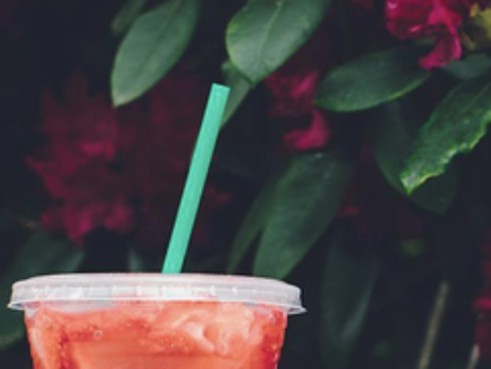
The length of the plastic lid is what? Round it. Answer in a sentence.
I'd say 10 cm.

